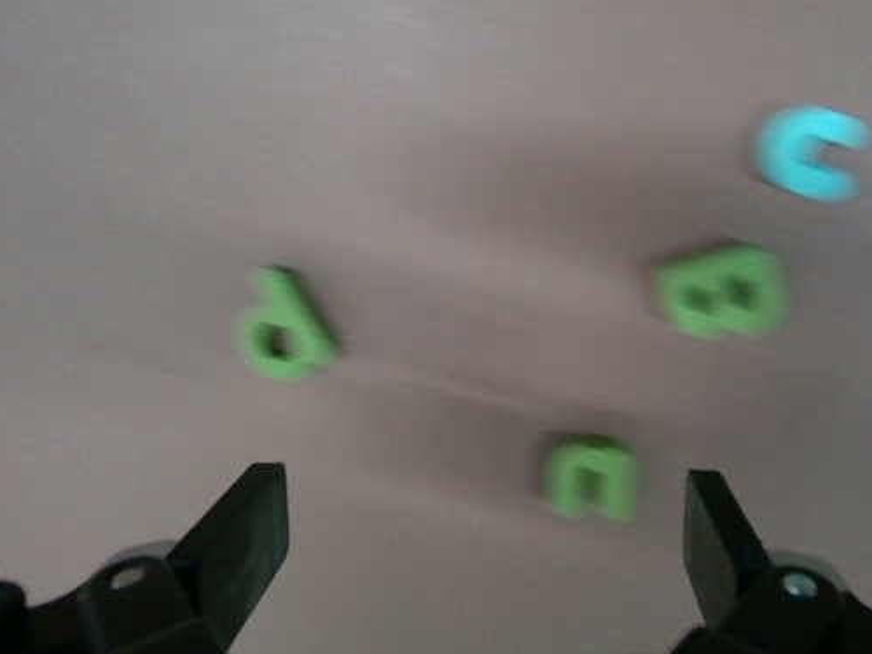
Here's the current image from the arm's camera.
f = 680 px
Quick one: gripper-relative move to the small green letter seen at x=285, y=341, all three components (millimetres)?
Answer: left: 67 millimeters; up: 27 millimeters; forward: 52 millimeters
